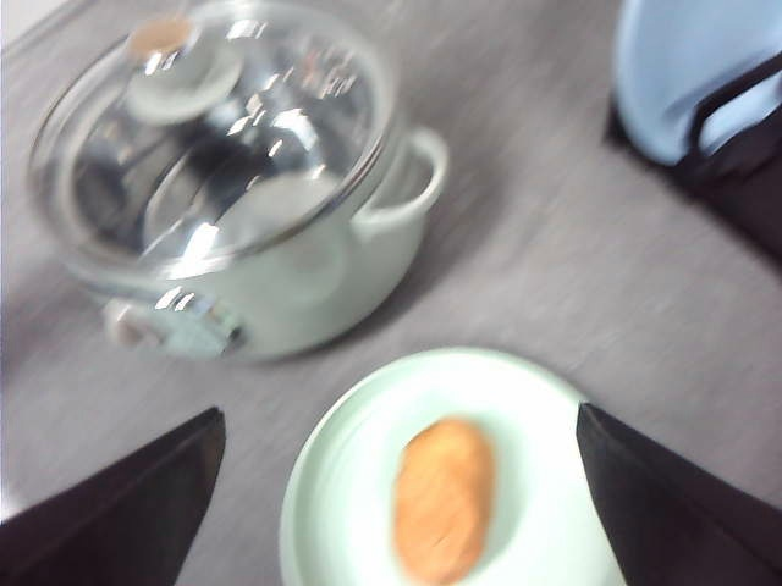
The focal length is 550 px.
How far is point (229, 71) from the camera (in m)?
0.321
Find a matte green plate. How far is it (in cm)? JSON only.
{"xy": [546, 537], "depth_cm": 32.0}
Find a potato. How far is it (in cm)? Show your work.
Location: (446, 473)
Edge pixels: (395, 496), (491, 506)
Apparent size = √((491 - 395)² + (506 - 496)²) = 97 px
Real size ≈ 5.2 cm
Distance from the camera = focal length · real size / apparent size = 550 · 5.2 / 97 = 29.5 cm
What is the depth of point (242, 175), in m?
0.468
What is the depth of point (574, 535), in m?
0.318
